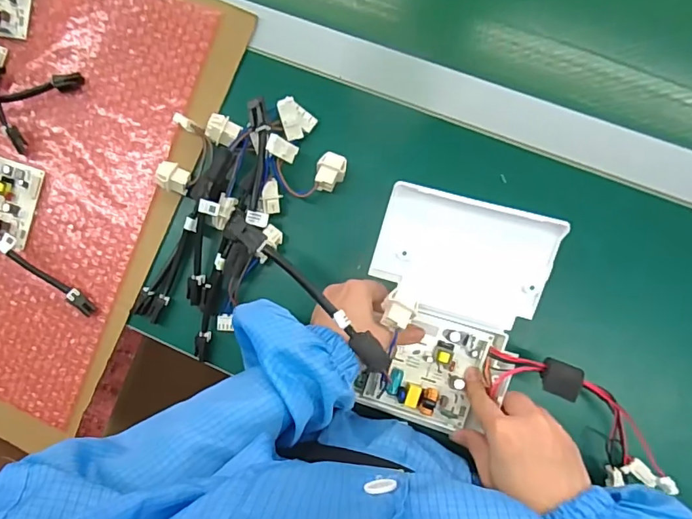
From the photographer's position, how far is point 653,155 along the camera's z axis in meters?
0.471

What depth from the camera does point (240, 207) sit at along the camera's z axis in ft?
1.500

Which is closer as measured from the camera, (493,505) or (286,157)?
(493,505)

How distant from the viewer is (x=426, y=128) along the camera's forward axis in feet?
1.574

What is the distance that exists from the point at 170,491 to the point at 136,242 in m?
0.305

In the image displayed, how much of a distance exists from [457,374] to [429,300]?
0.073 metres

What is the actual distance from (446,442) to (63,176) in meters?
0.452

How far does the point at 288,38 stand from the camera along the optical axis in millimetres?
500

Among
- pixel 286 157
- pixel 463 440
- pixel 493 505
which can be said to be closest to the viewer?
pixel 493 505

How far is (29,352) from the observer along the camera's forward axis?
1.554ft

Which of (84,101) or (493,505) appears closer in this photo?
(493,505)

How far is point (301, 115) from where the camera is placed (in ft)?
1.565

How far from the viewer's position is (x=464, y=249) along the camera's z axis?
0.412 meters

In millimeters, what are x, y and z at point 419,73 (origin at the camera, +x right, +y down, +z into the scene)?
(62, -165, 486)

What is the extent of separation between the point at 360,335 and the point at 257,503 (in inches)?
6.35

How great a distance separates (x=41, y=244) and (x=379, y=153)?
1.161 ft

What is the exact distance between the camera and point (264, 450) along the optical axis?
12.36 inches

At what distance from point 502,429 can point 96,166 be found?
1.460 feet

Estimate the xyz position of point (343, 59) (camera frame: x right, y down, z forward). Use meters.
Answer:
(-0.006, -0.183, 0.493)

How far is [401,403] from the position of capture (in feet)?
1.391

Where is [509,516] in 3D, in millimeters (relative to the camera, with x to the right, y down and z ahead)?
(90, 143, 275)

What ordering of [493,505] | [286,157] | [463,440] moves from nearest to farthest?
[493,505]
[463,440]
[286,157]

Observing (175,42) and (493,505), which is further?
(175,42)
